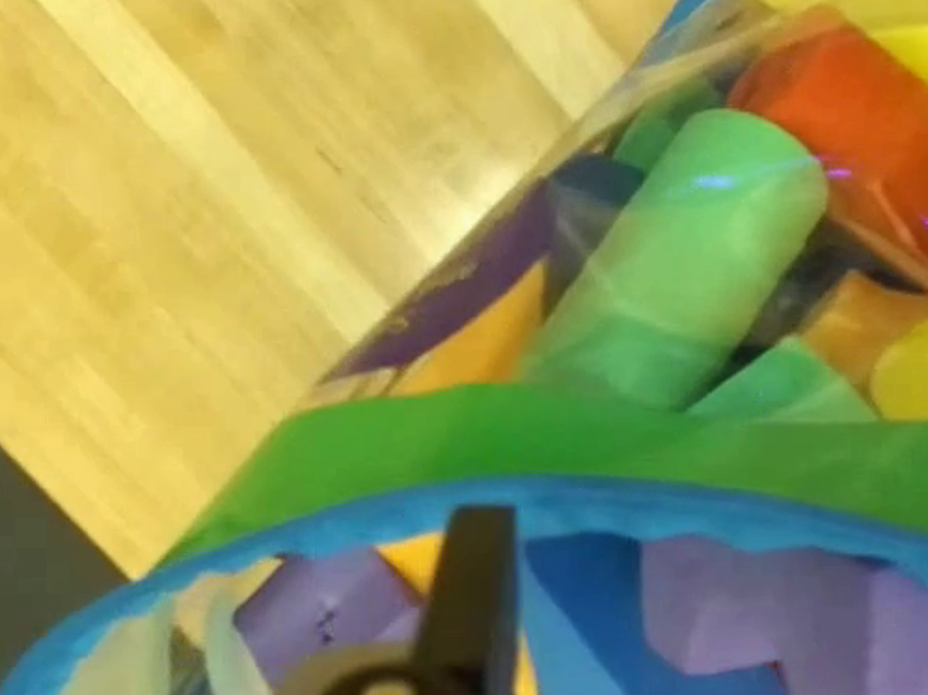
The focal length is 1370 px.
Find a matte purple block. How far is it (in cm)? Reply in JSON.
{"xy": [332, 602], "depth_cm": 30.1}
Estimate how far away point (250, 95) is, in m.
0.487
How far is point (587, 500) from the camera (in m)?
0.182
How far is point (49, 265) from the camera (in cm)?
54.6
